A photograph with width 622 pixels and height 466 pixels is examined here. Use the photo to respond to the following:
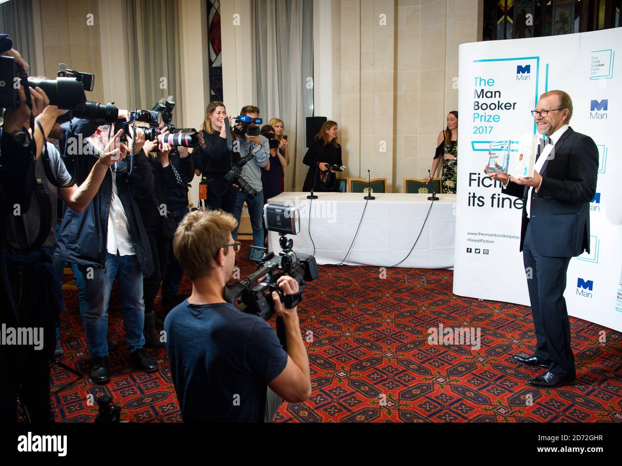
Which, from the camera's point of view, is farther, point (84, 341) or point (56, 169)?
point (84, 341)

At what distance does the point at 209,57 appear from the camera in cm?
780

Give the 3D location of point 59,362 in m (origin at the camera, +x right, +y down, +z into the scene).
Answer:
(-1.32, 0.68, 2.76)

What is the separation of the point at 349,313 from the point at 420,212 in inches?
60.1

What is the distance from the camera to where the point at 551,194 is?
2.80 metres

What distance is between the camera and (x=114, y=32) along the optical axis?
24.7 feet

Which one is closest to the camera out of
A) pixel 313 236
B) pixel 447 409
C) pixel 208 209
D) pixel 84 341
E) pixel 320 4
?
pixel 208 209

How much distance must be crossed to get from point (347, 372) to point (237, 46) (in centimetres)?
571

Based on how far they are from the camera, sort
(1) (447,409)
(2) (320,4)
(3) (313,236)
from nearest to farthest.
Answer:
1. (1) (447,409)
2. (3) (313,236)
3. (2) (320,4)

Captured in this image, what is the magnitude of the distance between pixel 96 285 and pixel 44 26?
606 cm

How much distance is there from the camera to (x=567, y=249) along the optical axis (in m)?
2.83

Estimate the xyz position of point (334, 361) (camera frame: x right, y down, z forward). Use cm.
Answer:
(15, 80, 327)

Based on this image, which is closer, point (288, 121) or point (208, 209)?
point (208, 209)

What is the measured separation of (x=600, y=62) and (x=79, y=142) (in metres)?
3.33

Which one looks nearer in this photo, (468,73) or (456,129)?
(468,73)

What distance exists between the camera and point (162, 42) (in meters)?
7.66

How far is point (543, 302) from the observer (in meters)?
2.92

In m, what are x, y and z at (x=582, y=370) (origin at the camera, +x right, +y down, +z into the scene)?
(1.60, 0.81, 3.10)

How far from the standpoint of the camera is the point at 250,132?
188 inches

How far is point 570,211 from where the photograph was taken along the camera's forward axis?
2.85 metres

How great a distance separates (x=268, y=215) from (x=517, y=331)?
8.18 feet

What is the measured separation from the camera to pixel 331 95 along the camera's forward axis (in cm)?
744
